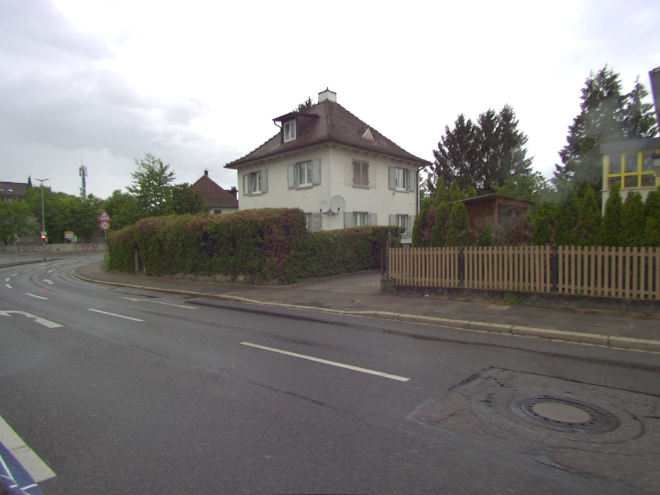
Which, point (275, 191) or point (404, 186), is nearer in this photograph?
point (275, 191)

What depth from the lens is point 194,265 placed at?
678 inches

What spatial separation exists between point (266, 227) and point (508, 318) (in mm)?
8467

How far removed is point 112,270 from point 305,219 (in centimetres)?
2044

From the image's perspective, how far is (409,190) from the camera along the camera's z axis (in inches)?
981

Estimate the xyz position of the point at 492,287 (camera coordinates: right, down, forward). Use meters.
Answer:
(3.86, 0.92, 9.86)

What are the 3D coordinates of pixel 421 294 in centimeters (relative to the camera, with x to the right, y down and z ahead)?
(233, 117, 1056)

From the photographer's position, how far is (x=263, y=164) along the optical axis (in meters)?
24.1

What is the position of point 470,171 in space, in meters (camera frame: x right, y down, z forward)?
(15.90, -8.34, 47.00)

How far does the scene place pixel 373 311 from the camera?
29.8 feet

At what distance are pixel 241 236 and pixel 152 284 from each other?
5.61 meters

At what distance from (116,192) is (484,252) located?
169 ft

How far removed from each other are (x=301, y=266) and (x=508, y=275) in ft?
23.2

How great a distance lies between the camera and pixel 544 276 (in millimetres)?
8836

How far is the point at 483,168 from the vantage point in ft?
145

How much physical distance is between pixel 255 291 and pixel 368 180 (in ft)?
36.7

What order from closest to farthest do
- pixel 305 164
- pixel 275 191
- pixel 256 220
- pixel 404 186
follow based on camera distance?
pixel 256 220 < pixel 305 164 < pixel 275 191 < pixel 404 186

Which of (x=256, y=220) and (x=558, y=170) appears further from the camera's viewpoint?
(x=558, y=170)

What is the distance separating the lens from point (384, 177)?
23257mm

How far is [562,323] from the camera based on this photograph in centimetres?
714

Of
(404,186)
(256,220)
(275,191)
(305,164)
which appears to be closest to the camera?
(256,220)

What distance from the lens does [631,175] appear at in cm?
2305

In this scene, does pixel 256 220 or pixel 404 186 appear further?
pixel 404 186
